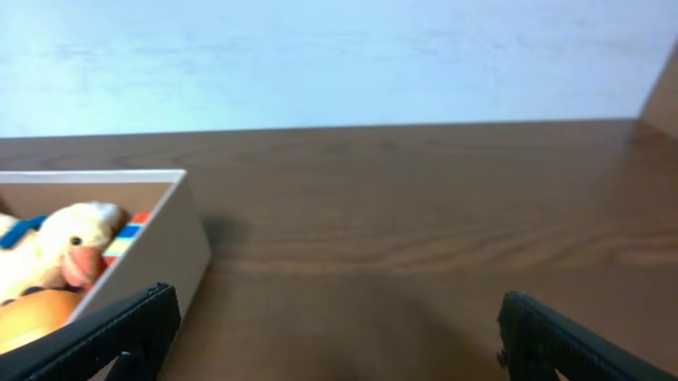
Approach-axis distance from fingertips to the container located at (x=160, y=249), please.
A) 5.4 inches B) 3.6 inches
A)
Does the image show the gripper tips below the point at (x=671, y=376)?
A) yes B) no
B)
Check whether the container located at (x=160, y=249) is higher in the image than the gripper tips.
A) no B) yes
B)
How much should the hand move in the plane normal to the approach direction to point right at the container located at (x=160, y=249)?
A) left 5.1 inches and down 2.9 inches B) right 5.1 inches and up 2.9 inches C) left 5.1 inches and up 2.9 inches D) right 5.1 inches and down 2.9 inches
A)
